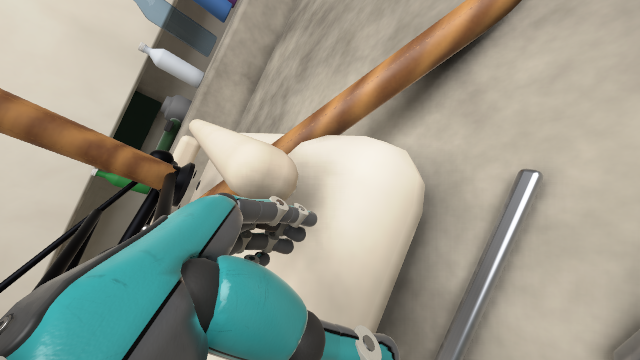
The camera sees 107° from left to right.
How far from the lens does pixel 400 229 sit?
18.7 centimetres

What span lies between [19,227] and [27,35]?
0.80 m

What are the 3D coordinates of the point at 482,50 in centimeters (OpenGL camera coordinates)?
(17.5, 14.0, -25.5)

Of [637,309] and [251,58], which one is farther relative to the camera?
[251,58]

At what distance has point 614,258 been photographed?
13.9 cm

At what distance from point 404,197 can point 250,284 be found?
6.21 inches

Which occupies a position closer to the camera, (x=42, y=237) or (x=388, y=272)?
(x=388, y=272)

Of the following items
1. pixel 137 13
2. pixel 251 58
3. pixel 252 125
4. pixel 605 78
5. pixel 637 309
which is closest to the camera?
pixel 637 309

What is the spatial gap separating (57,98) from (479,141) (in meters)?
1.51

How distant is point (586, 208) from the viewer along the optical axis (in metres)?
0.15

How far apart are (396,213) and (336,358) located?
0.13 metres

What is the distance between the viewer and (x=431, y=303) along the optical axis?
20.4cm

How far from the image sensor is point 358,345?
0.228 ft

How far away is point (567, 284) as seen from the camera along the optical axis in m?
0.15

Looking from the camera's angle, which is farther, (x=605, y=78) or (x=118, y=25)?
(x=118, y=25)

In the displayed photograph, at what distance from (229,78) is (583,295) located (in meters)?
1.09

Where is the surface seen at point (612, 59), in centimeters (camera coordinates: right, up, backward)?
(21.3, 8.8, -17.2)

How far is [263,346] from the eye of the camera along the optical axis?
5.2 cm

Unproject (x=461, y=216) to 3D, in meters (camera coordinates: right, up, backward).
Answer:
(0.126, -0.033, -0.211)

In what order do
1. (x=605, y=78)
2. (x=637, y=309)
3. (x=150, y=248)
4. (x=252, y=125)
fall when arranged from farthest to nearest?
(x=252, y=125) → (x=605, y=78) → (x=637, y=309) → (x=150, y=248)

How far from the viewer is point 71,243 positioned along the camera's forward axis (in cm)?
31.2

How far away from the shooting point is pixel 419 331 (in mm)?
204

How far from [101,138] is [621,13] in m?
0.59
